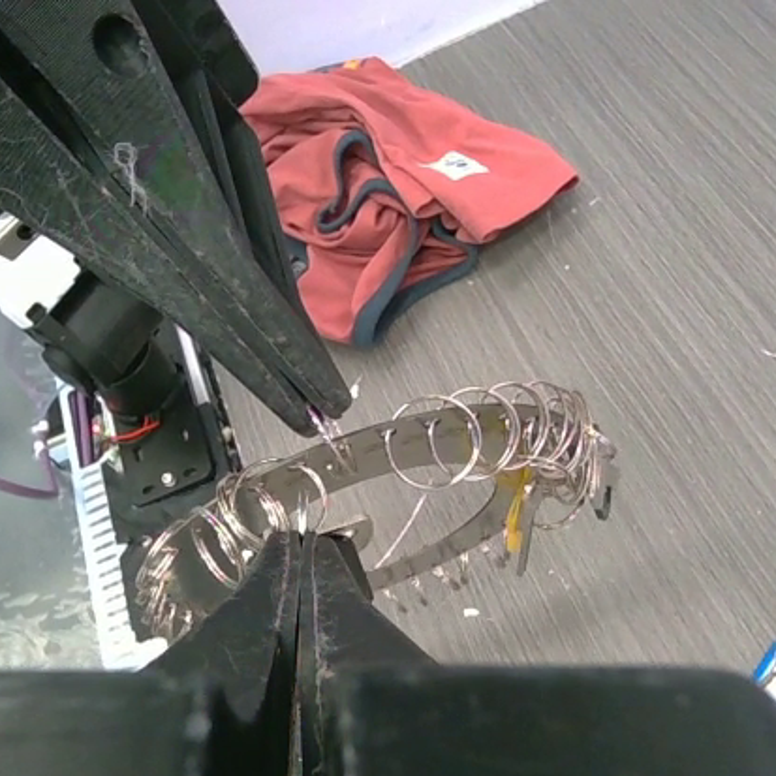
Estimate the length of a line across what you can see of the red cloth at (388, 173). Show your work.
Real span: about 21.2 cm
Endpoints: (312, 71), (463, 272)
Span in pixels = sqrt((463 - 312)^2 + (272 - 71)^2) = 251 px
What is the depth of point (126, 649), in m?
0.521
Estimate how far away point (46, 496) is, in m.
0.596
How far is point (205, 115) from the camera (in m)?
0.156
